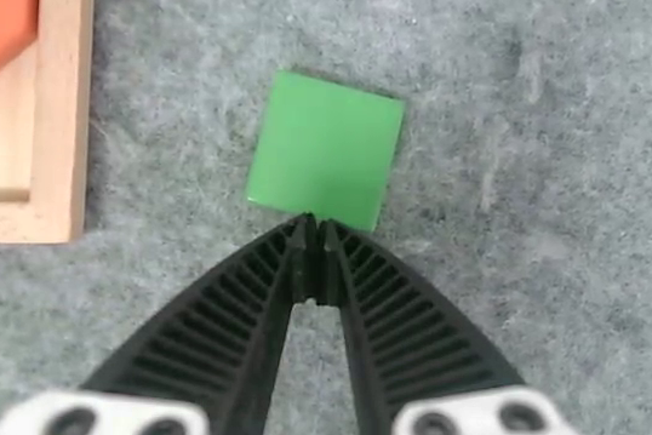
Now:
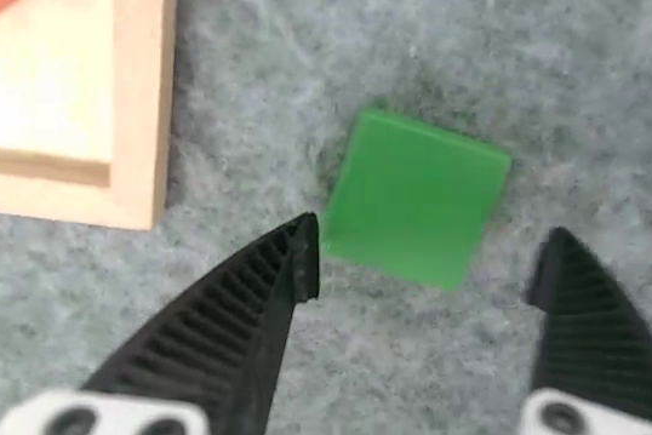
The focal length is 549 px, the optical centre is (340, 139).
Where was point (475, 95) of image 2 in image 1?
[349, 49]
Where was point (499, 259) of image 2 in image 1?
[407, 188]
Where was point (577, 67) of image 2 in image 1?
[421, 14]
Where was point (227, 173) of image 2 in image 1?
[146, 143]
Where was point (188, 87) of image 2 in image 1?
[103, 73]
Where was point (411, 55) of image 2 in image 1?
[289, 23]
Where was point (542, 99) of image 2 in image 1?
[401, 45]
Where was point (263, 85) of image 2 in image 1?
[170, 63]
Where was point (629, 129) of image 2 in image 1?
[474, 55]
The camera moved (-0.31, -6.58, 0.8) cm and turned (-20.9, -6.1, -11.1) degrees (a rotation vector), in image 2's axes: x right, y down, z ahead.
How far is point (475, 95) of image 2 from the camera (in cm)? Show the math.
Match in image 1: (349, 49)
Lens distortion: small
Corrected for the turn = (349, 49) rotated by (20.9, 6.1, 11.1) degrees = (455, -171)
Shift in y = -171 − 95 = -266 px
Pixels from centre = -171 − 139 = -310 px
Depth = (focal length × move down − pixels from centre × move ahead) / shift = (549 × (-6.58) − (-310) × 0.8) / (-266) = (-3612.42 − (-248)) / (-266) = -3364.42 / (-266) = 12.6 cm
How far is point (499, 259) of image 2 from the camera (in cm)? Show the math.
Match in image 1: (407, 188)
Lens distortion: small
Corrected for the turn = (407, 188) rotated by (20.9, 6.1, 11.1) degrees = (479, 3)
Shift in y = 3 − 259 = -256 px
Pixels from centre = 3 − 139 = -136 px
Depth = (focal length × move down − pixels from centre × move ahead) / shift = (549 × (-6.58) − (-136) × 0.8) / (-256) = (-3612.42 − (-108.8)) / (-256) = -3503.62 / (-256) = 13.7 cm
